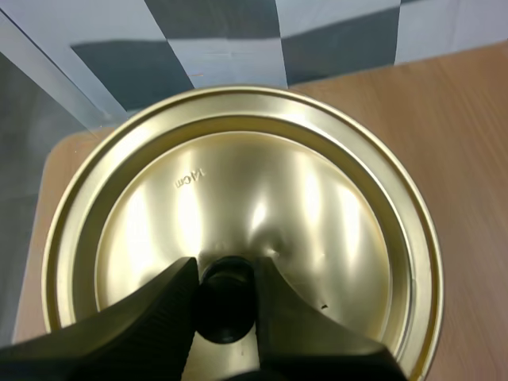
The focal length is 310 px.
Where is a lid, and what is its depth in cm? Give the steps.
Pixel: (249, 172)
Edge pixels: (64, 196), (437, 246)
Apparent size = √((437 − 64)² + (246 − 196)²) = 376 px
Physical size ≈ 17.1 cm
Depth = focal length × physical size ÷ apparent size = 310 × 17.1 ÷ 376 = 14.1 cm
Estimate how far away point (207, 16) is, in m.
0.384
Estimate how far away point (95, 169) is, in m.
0.147
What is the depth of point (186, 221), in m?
0.149
